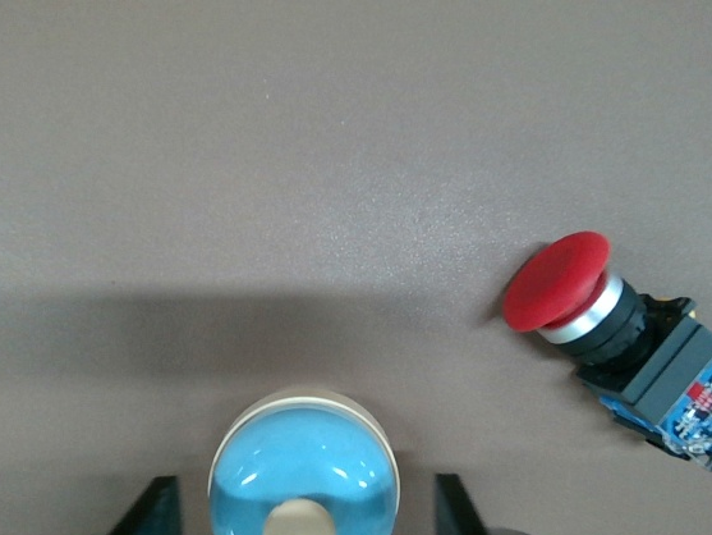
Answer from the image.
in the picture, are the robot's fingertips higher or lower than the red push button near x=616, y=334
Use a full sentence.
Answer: The robot's fingertips are lower in the picture.
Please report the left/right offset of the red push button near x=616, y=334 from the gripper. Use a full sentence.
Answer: Compared with the fingertips, the red push button near x=616, y=334 sits off to the side by 90 millimeters to the right.
